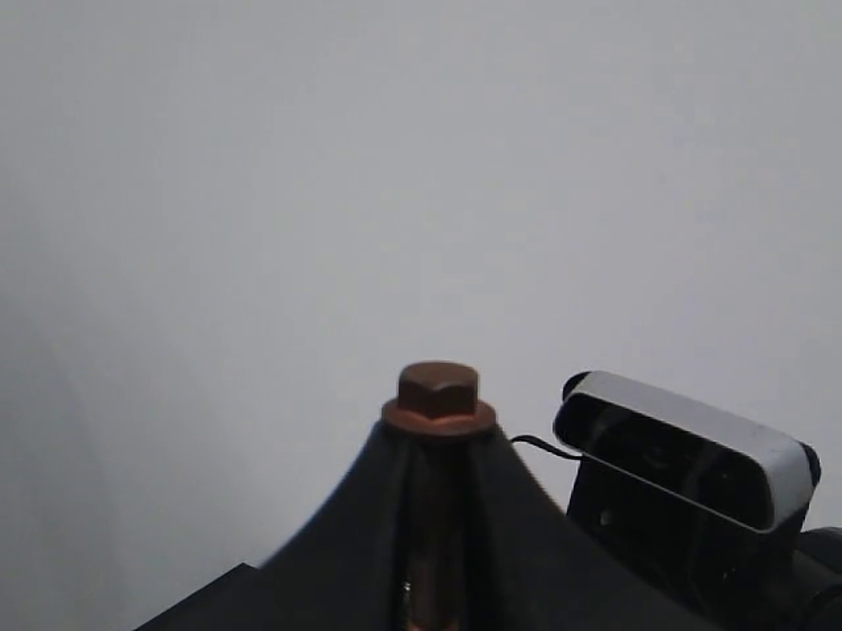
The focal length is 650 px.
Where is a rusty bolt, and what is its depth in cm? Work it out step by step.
Pixel: (437, 395)
Opposite edges: (397, 389), (478, 389)
Span in pixels = 478 - 397 = 81 px
Real span: about 1.4 cm
Depth = focal length * real span / span in pixels = 650 * 1.4 / 81 = 11.2 cm
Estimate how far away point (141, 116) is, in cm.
74.6
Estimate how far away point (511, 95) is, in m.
0.63
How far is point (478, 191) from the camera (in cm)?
66.2
